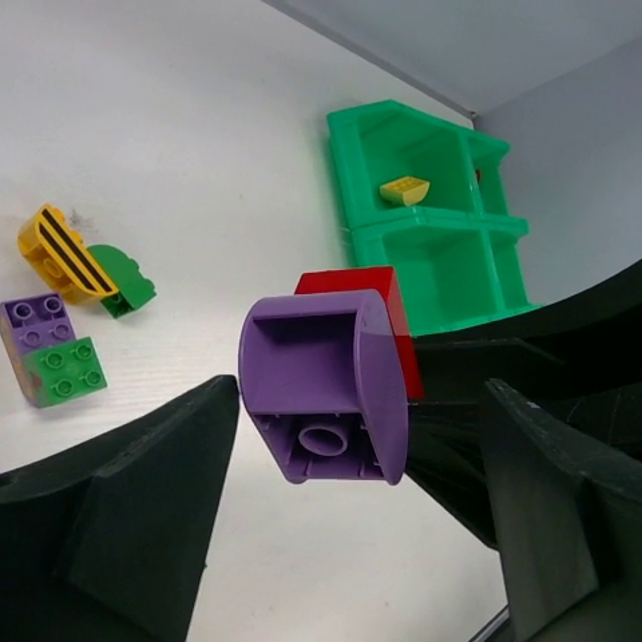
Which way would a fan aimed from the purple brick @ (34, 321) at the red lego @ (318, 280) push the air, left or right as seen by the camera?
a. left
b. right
b. right
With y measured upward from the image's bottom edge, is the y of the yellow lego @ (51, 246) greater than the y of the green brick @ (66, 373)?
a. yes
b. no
a. yes
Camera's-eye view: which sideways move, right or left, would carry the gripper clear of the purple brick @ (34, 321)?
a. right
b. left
a. right
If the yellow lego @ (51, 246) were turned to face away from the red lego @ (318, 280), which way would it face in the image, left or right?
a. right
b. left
b. left
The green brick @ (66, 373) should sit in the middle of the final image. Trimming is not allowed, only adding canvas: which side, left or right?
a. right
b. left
b. left
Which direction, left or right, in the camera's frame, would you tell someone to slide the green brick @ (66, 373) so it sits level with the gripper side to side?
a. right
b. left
a. right
